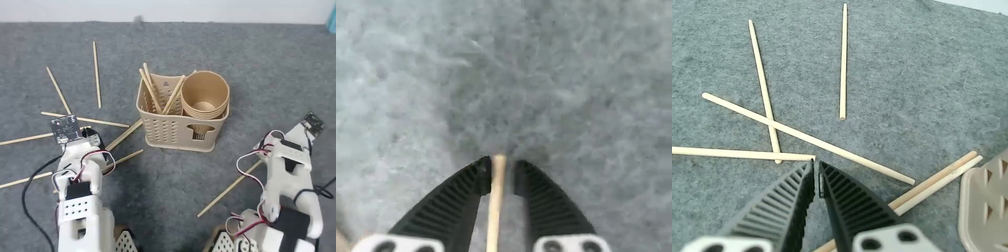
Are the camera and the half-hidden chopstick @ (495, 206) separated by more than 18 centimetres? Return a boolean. false
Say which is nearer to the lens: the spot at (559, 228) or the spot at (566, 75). spot at (559, 228)
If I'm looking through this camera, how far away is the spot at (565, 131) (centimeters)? 11.5
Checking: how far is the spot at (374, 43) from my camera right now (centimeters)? 12.0
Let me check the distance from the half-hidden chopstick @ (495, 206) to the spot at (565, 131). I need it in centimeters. 5.5
